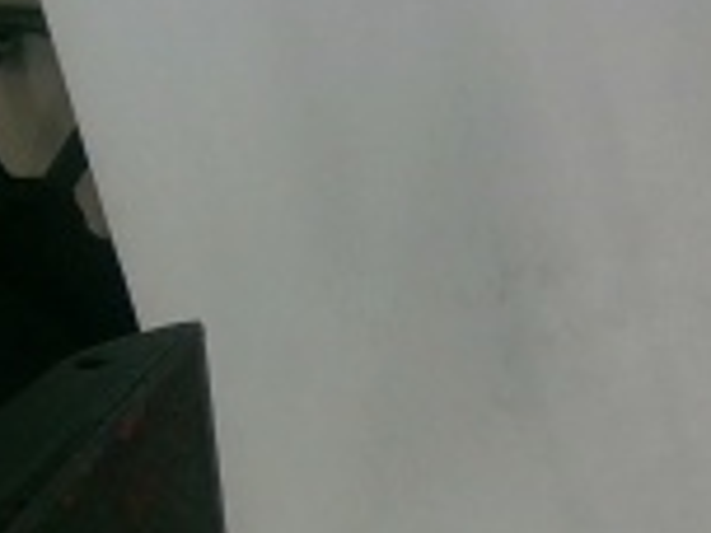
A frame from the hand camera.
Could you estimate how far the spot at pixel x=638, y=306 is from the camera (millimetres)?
170 mm
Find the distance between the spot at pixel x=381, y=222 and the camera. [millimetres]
183 mm
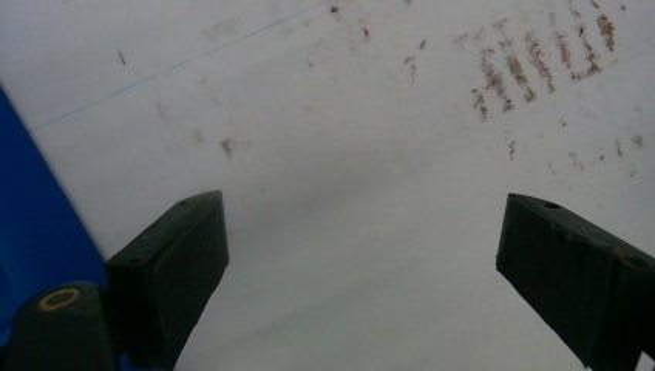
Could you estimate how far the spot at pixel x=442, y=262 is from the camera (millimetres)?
163 mm
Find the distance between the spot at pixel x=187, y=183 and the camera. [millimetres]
151 mm
